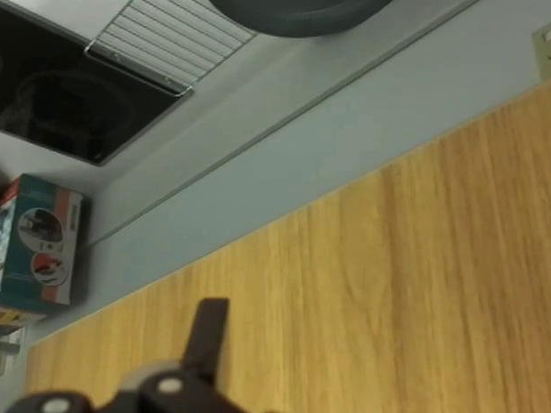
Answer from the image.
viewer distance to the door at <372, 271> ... 24.2 centimeters
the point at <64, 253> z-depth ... 126.7 centimeters
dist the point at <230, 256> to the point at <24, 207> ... 103.6 centimeters
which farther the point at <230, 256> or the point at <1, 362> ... the point at <1, 362>
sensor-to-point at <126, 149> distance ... 119.1 centimeters
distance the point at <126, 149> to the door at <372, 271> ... 100.6 centimeters
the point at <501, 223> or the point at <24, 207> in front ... the point at <501, 223>
